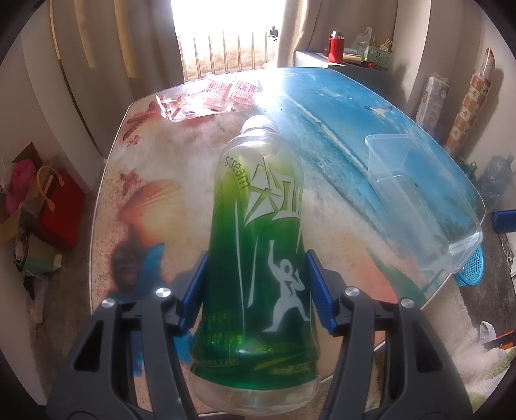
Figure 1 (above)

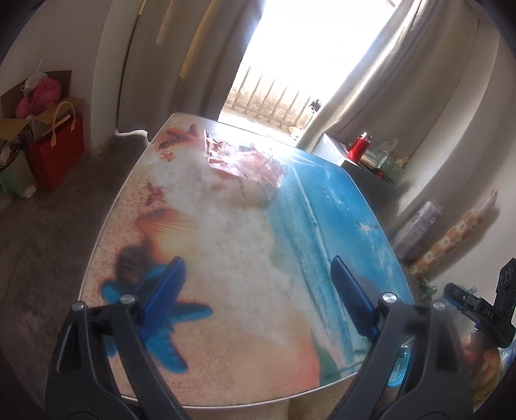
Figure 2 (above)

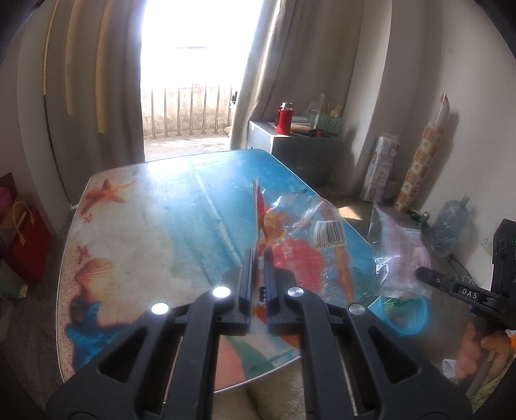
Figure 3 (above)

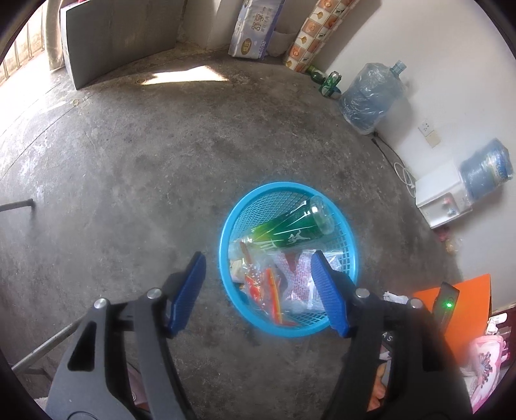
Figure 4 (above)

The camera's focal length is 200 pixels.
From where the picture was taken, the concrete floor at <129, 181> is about 0.441 meters away.
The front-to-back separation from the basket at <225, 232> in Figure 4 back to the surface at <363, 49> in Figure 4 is 0.519 meters.
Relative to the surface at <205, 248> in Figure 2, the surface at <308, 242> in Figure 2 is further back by 0.083 meters.
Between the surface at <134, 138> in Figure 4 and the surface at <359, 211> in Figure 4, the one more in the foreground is the surface at <134, 138> in Figure 4.
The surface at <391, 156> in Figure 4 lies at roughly 1.029 meters from the camera.
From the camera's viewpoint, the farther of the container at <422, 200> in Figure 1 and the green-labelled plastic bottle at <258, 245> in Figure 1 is the container.
